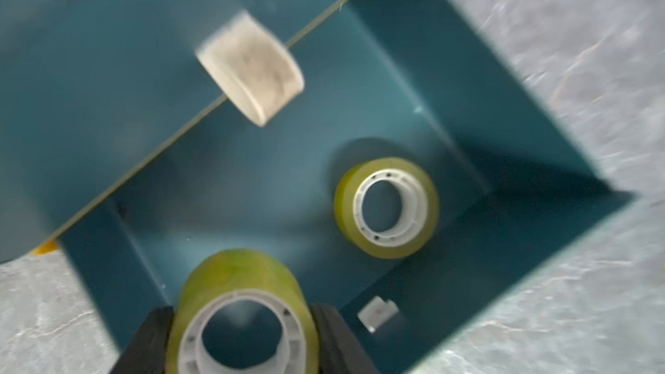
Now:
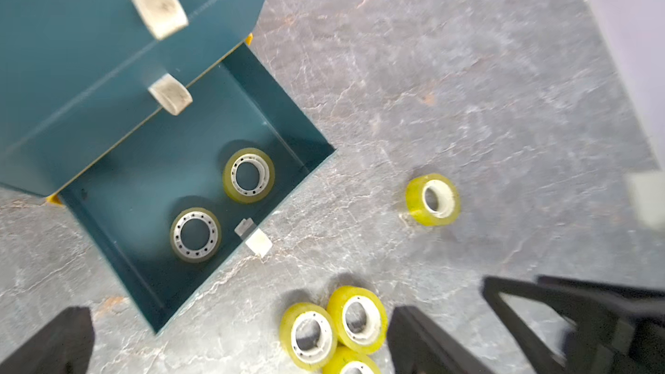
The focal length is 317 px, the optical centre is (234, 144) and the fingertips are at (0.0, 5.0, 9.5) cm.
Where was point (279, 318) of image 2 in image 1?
out of view
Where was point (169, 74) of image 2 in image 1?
[248, 14]
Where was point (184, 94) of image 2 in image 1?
[284, 72]
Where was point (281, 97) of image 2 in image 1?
[479, 65]
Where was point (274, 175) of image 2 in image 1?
[436, 213]
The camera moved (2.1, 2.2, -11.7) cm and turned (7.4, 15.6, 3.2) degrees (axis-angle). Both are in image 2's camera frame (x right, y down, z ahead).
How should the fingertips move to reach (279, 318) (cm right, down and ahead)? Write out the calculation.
In image 1: out of view, so can't triangulate
Depth ≈ 27.7 cm
Right of the camera ≈ 3.9 cm
Down from the camera ≈ 14.3 cm
Offset = (right, down, depth) − fingertips = (3.9, 14.3, 27.7) − (0.0, 5.0, 9.5) = (3.9, 9.3, 18.2) cm
Between the fingers? no
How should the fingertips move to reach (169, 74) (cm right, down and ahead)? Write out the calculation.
In image 1: (248, 14)
Lens distortion: small
Corrected for the turn = (248, 14) rotated by (-7.4, -15.6, -3.2) degrees = (155, 59)
Shift in y = 59 − 74 = -15 px
Pixels from centre = 59 − 144 = -85 px
Depth = (focal length × move down − pixels from centre × move ahead) ÷ shift = (317 × 2.2 − (-85) × (-11.7)) ÷ (-15) = (697.4 − 994.5) ÷ (-15) = -297.1 ÷ (-15) = 19.8 cm
Right of the camera ≈ -4.1 cm
Down from the camera ≈ -4.1 cm
Offset = (right, down, depth) − fingertips = (-4.1, -4.1, 19.8) − (0.0, 5.0, 9.5) = (-4.1, -9.1, 10.3) cm
Between the fingers? no
